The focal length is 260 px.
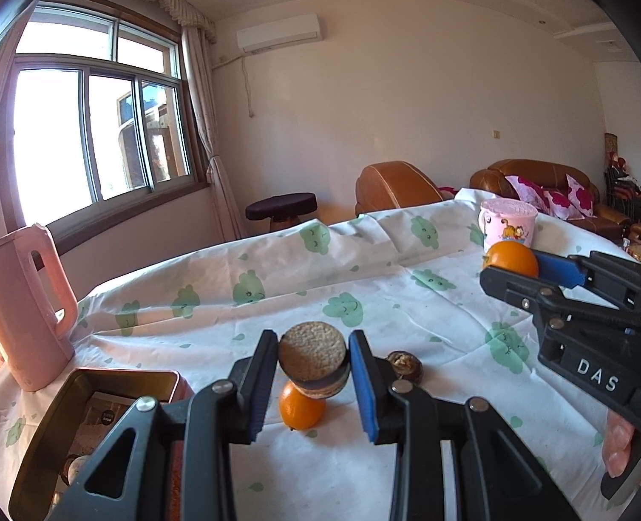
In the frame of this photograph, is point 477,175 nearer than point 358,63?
No

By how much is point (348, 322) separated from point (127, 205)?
1.527 metres

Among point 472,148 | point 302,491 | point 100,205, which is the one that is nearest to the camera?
point 302,491

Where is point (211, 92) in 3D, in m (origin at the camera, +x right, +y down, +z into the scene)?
(-0.977, -1.557, 1.873)

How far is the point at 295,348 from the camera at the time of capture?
0.384 feet

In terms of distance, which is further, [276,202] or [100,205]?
[276,202]

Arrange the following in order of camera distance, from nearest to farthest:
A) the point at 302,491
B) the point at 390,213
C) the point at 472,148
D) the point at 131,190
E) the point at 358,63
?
1. the point at 302,491
2. the point at 390,213
3. the point at 131,190
4. the point at 358,63
5. the point at 472,148

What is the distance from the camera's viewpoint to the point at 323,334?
12.1cm

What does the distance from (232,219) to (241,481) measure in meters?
2.281

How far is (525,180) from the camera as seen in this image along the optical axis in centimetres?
170.9

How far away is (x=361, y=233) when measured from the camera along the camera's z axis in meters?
0.390

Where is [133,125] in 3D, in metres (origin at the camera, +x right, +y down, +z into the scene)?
(-1.266, -0.948, 1.256)

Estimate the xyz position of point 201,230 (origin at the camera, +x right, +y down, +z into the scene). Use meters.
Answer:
(-0.971, -0.256, 1.958)

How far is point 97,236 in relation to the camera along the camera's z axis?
93.6 cm

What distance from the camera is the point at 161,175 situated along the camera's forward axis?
1.586 meters

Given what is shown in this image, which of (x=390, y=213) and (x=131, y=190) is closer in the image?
(x=390, y=213)

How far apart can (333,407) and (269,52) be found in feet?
9.133

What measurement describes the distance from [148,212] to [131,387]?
1547 millimetres

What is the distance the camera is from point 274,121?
217.9cm

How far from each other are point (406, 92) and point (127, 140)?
2.355 meters

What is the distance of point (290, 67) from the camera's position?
1.956 m

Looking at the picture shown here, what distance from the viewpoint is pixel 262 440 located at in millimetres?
149

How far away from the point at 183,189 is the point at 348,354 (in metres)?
2.033
